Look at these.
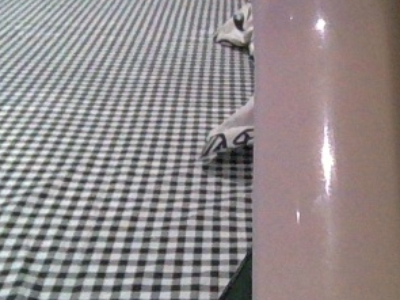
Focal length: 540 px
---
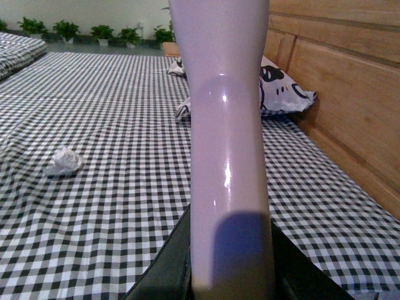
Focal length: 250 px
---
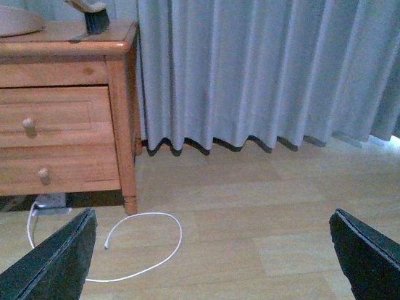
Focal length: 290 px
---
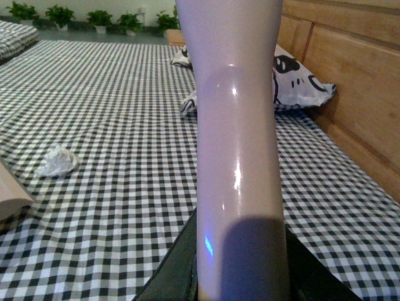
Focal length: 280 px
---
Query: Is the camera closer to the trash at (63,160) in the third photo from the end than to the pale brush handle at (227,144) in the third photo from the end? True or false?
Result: false
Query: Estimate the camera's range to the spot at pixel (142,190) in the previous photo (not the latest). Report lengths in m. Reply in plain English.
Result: 0.985 meters, roughly.
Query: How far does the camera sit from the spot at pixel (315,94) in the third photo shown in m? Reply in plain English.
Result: I'd estimate 1.036 meters.
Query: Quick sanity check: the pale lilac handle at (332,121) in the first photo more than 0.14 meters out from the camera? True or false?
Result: false
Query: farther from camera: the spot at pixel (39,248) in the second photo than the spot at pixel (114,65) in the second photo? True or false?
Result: false
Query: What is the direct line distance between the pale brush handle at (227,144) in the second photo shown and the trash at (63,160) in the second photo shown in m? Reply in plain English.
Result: roughly 0.510 meters
